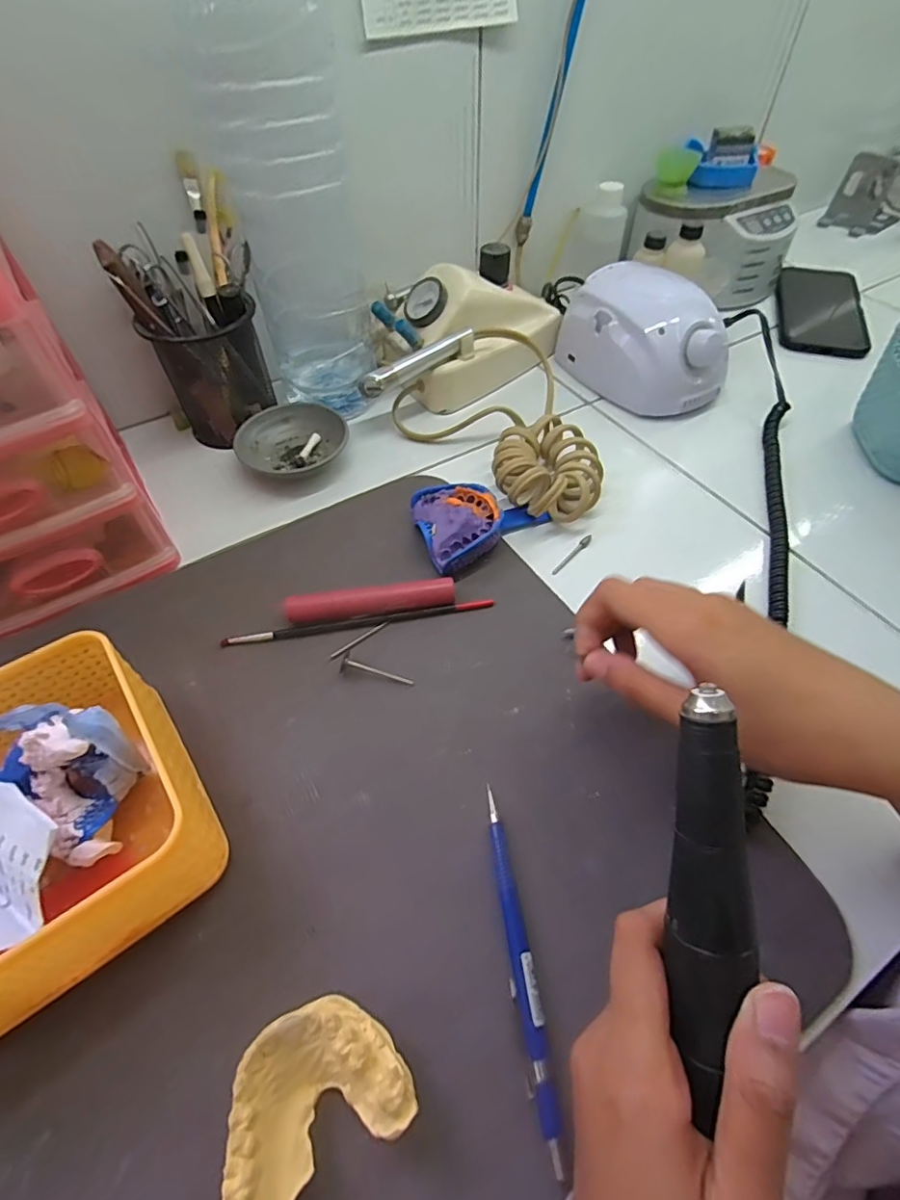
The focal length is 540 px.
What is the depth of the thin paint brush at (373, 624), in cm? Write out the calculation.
Opposite edges: (219, 643), (494, 604)
Physical span across the line of sight ~ 17.8 cm
Span in pixels = sqrt((494 - 219)**2 + (643 - 604)**2) = 278 px
Distance from the camera = focal length * physical span / span in pixels = 540 * 17.8 / 278 = 34.6 cm
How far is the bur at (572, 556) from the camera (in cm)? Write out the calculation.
Opposite edges: (552, 574), (591, 535)
Physical span across the line of sight ~ 3.9 cm
Span in pixels = sqrt((591 - 552)**2 + (574 - 535)**2) = 55 px
Distance from the camera = focal length * physical span / span in pixels = 540 * 3.9 / 55 = 38.3 cm
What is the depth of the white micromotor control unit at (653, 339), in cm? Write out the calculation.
Opposite edges: (556, 342), (727, 341)
Physical span across the line of sight ~ 15.5 cm
Span in pixels = sqrt((727 - 556)**2 + (342 - 341)**2) = 171 px
Distance from the camera = focal length * physical span / span in pixels = 540 * 15.5 / 171 = 48.9 cm
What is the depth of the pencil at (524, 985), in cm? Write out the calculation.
Opposite edges: (486, 793), (562, 1181)
Physical span across the line of sight ~ 17.2 cm
Span in pixels = sqrt((562 - 486)**2 + (1181 - 793)**2) = 395 px
Distance from the camera = focal length * physical span / span in pixels = 540 * 17.2 / 395 = 23.5 cm
